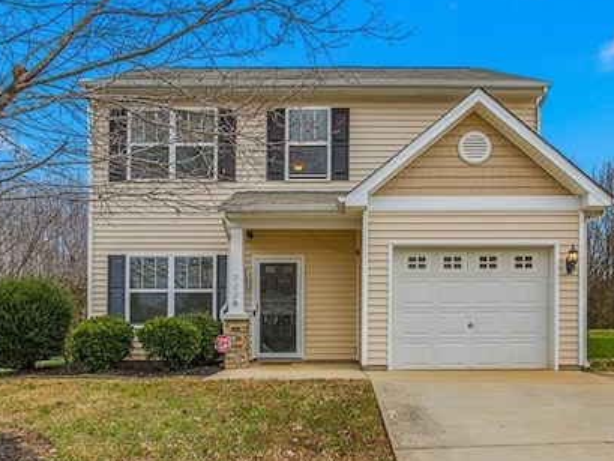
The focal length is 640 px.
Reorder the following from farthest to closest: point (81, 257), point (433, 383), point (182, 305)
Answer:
point (81, 257) → point (182, 305) → point (433, 383)

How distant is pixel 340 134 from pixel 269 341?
4332 mm

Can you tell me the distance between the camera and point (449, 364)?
10.7 m

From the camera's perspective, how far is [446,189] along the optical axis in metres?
10.6

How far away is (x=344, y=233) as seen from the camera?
12.5 metres

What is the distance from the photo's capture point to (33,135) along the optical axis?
159 inches

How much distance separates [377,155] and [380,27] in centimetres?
875

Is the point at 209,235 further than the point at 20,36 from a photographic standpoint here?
Yes

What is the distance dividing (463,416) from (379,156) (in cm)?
688

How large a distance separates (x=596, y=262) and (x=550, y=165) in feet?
67.6

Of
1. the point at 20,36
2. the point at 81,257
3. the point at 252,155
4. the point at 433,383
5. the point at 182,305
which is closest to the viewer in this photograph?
the point at 20,36

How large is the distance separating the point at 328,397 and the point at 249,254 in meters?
4.85

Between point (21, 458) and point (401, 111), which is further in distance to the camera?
point (401, 111)

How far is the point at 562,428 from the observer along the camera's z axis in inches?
251

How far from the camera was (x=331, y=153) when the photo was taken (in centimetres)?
1289

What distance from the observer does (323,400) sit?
7.94 meters

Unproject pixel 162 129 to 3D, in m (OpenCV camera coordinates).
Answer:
(-0.99, -0.69, 4.38)

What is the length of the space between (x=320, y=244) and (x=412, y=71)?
5.00 meters

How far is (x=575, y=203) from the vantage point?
10.5 meters

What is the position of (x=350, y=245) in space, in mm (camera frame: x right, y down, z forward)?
(861, 290, 12614)

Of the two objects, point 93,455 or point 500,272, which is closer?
point 93,455

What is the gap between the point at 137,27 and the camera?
3.88m

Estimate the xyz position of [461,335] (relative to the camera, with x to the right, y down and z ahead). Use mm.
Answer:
(2580, 1745, 10719)
